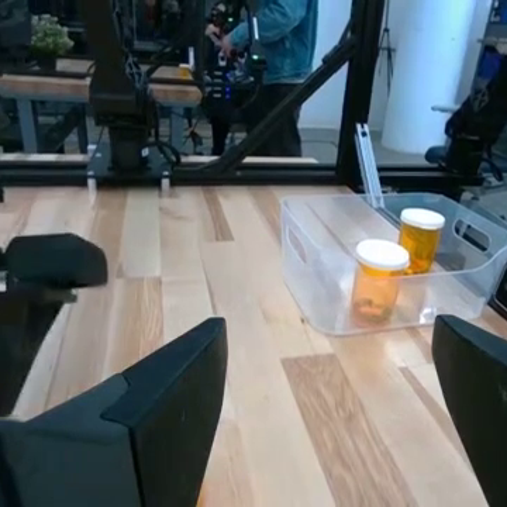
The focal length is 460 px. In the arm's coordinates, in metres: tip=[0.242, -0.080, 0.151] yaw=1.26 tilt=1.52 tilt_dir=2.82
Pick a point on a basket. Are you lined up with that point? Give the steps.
Basket: pixel (318, 268)
Going straight down, the gripper lands: below the picture
Gap right in the picture ≈ 0.020 m
Gap up in the picture ≈ 0.265 m
Picture right, in the arm's axes = (cos(yaw), sin(yaw)) = (cos(1.26), sin(1.26)) = (0.306, 0.952)
Picture up, in the arm's axes = (-sin(yaw), cos(yaw)) = (-0.952, 0.306)
Move = gap right · picture right + gap up · picture up = 0.020 · (0.306, 0.952) + 0.265 · (-0.952, 0.306) = (-0.246, 0.100) m
Goal = tip + move = (0.242, -0.080) + (-0.246, 0.100) = (-0.004, 0.020) m
Distance to move = √((-0.246)² + 0.100²) = 0.266 m
Lined up (within 0.02 m)? 0.266 ≥ 0.02, so no
